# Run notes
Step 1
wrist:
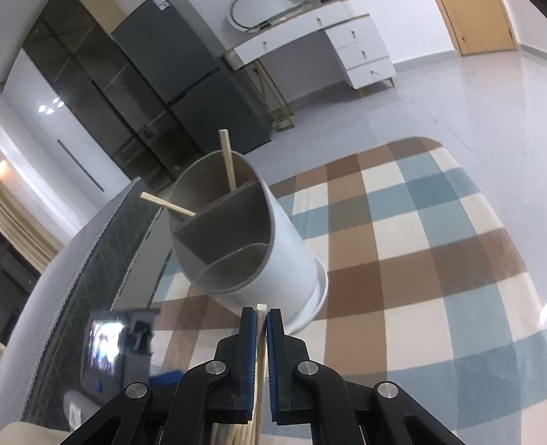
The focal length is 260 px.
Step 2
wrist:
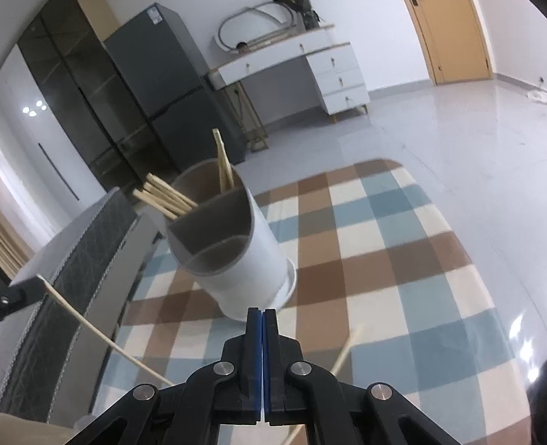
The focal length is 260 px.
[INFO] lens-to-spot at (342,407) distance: 0.06 m
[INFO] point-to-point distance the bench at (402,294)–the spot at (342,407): 0.24 m
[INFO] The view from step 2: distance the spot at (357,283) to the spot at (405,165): 0.98 m
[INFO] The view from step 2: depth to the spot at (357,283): 0.30 m
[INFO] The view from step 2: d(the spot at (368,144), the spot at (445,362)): 1.36 m
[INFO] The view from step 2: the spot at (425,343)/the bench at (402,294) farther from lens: The bench at (402,294)
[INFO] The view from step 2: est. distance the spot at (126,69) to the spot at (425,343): 2.04 m
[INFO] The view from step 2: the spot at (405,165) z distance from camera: 1.07 m
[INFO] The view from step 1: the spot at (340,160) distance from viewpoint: 0.47 m
